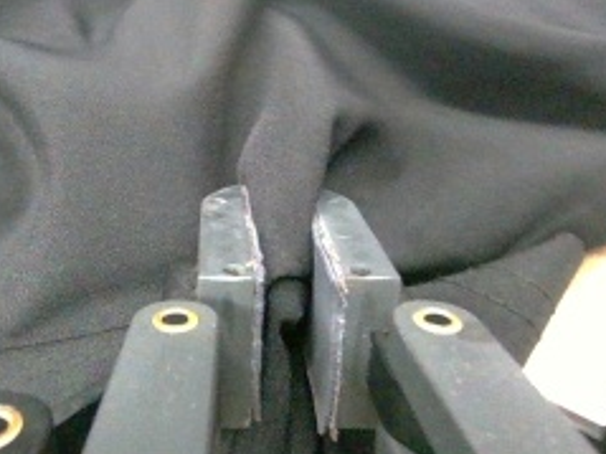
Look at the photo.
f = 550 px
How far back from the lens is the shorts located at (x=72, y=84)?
14.1 cm
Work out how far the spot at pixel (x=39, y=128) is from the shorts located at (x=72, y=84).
1.7 cm
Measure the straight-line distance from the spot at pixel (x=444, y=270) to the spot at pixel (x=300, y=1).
9.2 cm
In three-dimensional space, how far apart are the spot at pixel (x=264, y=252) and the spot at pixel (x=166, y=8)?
9.9 cm
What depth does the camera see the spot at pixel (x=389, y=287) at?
8.1 cm
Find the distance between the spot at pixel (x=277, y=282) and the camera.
9.5 cm
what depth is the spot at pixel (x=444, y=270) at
11.2 cm
